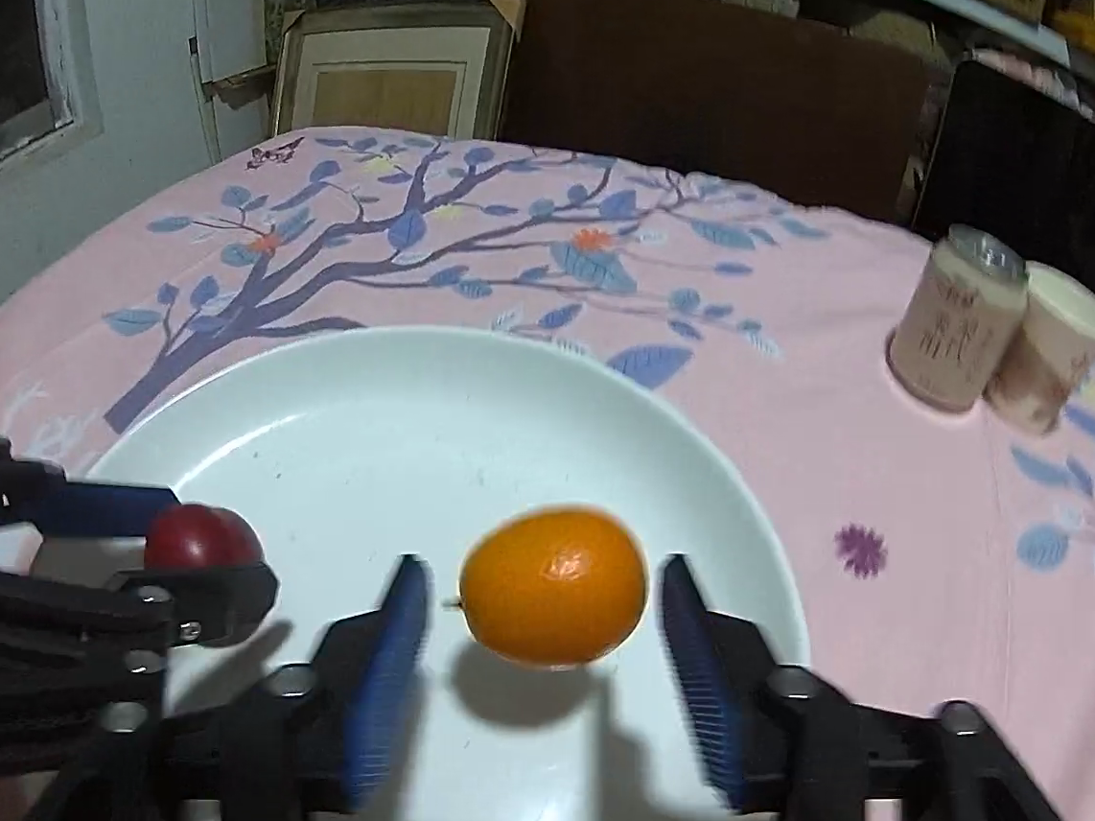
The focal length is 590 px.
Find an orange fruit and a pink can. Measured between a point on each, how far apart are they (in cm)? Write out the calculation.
Orange fruit: at (555, 585), depth ≈ 11.2 cm
Pink can: at (958, 329), depth ≈ 25.2 cm
Offset across the image ≈ 22.7 cm
Depth offset = 25.2 - 11.2 = 14.0 cm
Total distance = √(offset across the image² + depth offset²) = √(22.7² + 14.0²) = 26.7 cm
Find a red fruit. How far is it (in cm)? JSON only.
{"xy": [198, 537], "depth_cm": 12.8}
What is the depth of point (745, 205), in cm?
43.1
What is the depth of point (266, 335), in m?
0.290
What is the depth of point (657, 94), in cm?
102.7
